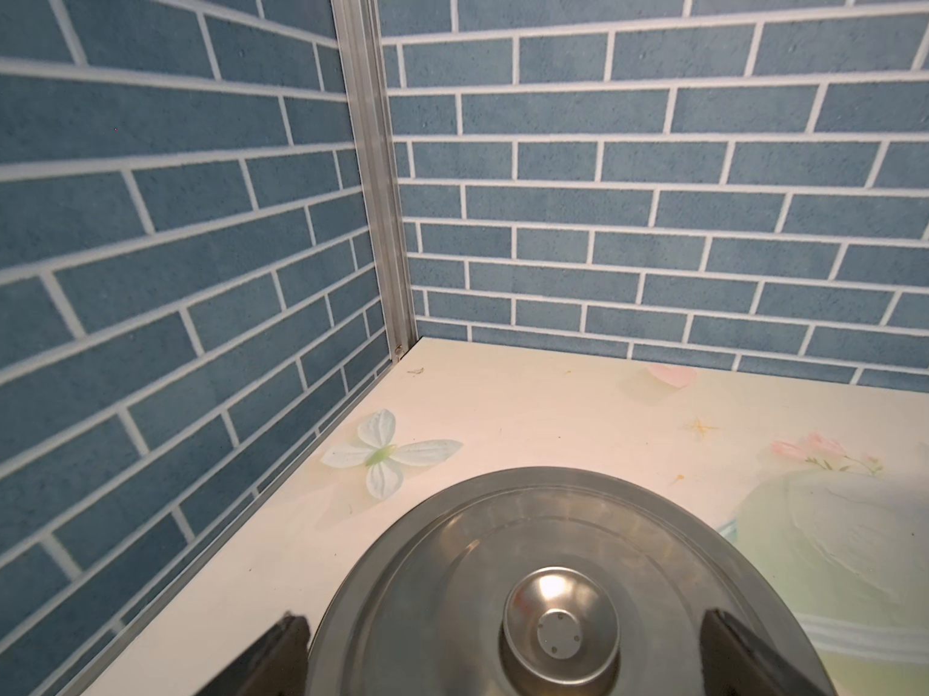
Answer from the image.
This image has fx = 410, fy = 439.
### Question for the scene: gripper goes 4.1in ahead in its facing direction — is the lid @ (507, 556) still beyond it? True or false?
True

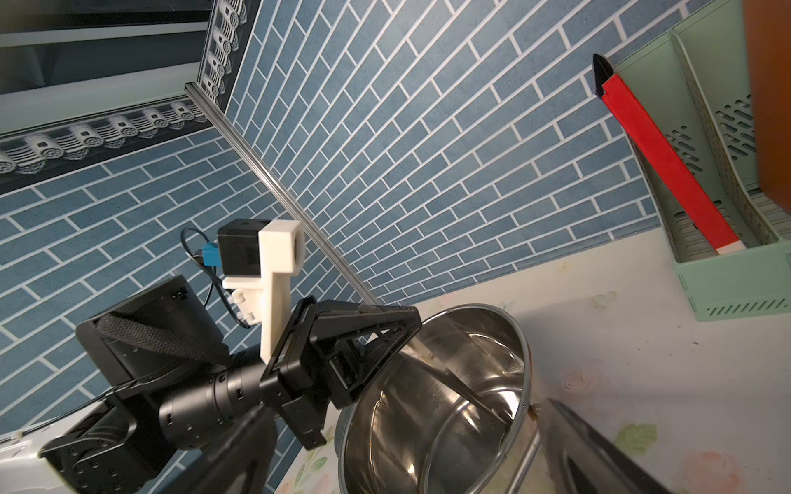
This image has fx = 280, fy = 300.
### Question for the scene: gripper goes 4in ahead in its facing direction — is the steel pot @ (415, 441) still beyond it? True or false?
True

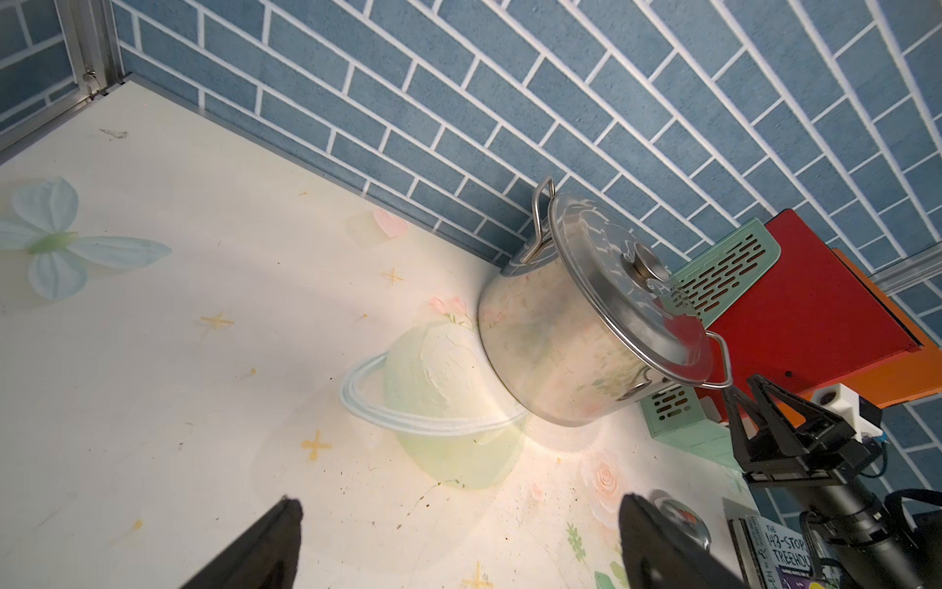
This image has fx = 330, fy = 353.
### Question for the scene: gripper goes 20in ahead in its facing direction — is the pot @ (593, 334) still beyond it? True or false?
False

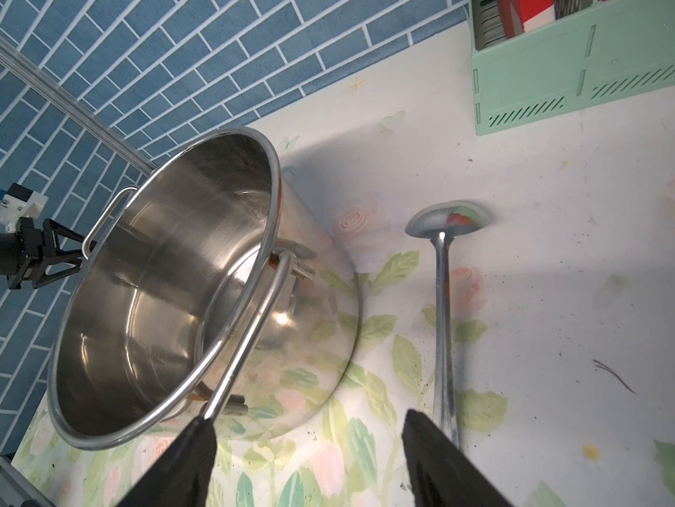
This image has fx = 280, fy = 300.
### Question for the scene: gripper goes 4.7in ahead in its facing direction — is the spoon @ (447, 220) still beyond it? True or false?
True

